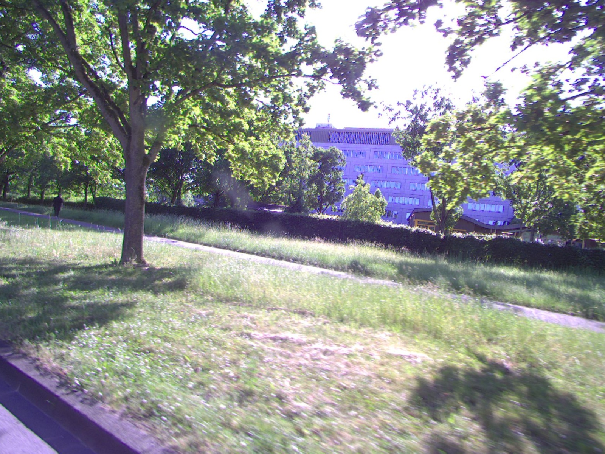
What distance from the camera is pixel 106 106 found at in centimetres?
890

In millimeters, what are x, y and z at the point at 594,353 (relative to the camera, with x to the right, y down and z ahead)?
(4139, 1722, 5088)

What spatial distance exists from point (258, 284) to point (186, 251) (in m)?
8.10

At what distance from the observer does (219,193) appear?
159 ft

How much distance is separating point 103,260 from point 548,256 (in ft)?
90.3

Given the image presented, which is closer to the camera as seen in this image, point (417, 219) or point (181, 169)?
point (181, 169)

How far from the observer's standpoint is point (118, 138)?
8930 mm

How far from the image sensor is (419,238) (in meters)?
28.6

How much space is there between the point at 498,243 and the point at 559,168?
21152 millimetres

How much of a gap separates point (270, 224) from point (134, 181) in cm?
2410

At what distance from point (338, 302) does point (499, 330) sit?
8.56ft

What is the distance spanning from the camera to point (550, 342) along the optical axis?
5391 millimetres

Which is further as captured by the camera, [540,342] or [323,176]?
[323,176]

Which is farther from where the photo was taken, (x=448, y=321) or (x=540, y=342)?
(x=448, y=321)

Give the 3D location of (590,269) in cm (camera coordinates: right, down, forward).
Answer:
(1918, 276, 2404)

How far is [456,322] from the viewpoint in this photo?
578 centimetres

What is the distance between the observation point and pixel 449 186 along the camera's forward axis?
8141 millimetres

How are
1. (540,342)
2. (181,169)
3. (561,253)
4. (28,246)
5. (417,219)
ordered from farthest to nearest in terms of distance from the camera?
(417,219)
(181,169)
(561,253)
(28,246)
(540,342)

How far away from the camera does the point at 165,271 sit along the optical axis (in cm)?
862

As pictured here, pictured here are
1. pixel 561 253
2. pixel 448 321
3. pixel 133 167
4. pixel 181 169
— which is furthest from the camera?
pixel 181 169

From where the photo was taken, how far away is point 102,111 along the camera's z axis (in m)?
8.85

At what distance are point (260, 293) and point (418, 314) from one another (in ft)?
8.99

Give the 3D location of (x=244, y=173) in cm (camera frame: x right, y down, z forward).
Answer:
(-205, -181, 1334)
